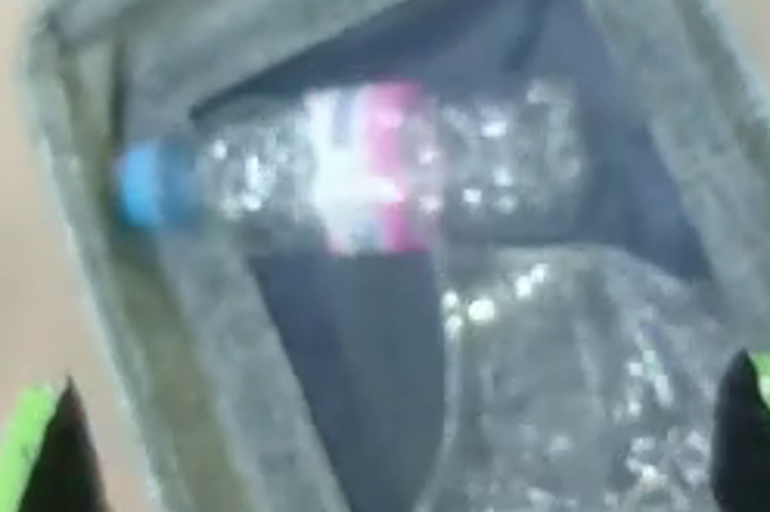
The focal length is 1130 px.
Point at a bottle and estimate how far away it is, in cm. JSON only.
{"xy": [383, 169], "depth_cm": 36.7}
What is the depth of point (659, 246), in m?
0.382
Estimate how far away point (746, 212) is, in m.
0.371
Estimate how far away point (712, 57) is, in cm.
36.8
